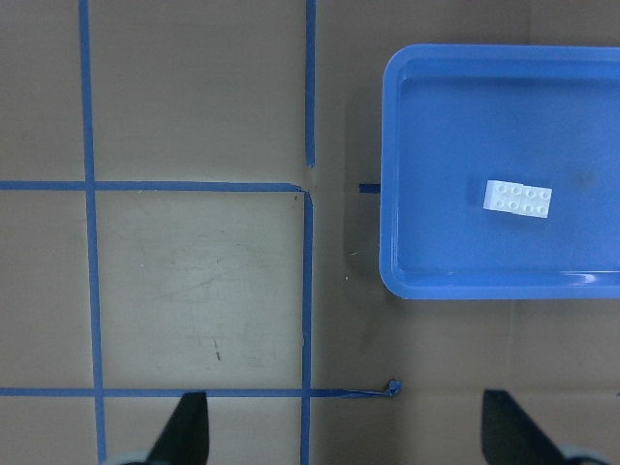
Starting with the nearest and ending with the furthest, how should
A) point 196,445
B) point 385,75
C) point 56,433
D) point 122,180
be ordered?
point 196,445
point 385,75
point 122,180
point 56,433

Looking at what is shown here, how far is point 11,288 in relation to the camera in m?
0.507

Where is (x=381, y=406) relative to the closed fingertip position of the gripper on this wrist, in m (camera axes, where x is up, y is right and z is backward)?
(-0.147, 0.069, -0.373)

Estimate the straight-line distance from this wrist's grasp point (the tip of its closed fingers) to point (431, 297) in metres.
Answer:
0.348

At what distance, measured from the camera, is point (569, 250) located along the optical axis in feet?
1.693

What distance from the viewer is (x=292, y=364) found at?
1.722 feet

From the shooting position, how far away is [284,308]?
517 millimetres

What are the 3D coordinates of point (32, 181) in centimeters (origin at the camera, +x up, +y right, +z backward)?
(5.8, -30.9, -49.5)

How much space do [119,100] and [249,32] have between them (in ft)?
0.519

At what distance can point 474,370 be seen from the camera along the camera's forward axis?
20.90 inches

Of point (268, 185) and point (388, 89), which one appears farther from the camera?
point (268, 185)

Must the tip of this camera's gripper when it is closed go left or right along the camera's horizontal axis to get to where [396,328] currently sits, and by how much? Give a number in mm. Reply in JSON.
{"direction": "right", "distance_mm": 86}

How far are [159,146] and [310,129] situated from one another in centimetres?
16.7

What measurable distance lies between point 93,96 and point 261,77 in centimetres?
18.2

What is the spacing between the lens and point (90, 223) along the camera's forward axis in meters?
0.501

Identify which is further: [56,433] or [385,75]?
[56,433]

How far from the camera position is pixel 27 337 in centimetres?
51.4

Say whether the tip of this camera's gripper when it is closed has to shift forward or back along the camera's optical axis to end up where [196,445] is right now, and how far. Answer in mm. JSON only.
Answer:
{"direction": "back", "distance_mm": 31}

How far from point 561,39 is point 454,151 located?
166 mm

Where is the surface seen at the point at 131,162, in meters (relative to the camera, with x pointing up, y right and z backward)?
(0.079, -0.199, -0.494)

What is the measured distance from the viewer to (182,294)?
20.19 inches

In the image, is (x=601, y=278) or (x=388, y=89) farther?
(x=601, y=278)

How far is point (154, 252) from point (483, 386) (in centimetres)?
41.5

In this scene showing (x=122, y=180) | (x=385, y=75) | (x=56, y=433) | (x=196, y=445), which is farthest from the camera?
(x=56, y=433)

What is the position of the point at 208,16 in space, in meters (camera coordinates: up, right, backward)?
(0.232, -0.110, -0.478)

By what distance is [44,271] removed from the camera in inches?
19.93

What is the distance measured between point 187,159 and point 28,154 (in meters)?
0.173
